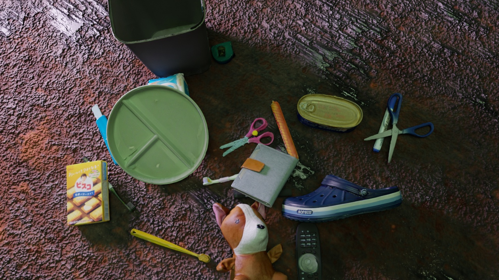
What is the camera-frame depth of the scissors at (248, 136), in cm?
84.6
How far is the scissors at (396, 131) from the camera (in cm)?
81.8
